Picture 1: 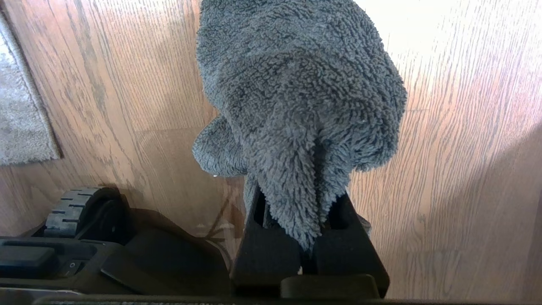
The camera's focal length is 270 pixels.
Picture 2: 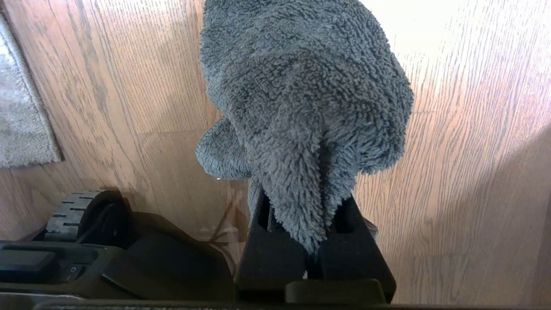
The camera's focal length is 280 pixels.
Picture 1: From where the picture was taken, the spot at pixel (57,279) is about 12 inches away.
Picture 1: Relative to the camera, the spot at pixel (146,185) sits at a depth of 21 inches.
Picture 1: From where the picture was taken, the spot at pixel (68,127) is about 19 inches away.
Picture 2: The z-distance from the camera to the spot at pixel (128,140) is 19 inches.
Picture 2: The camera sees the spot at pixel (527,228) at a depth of 22 inches.
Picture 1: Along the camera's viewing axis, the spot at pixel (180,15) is 16 inches out.
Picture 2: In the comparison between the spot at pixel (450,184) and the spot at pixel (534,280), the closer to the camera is the spot at pixel (450,184).
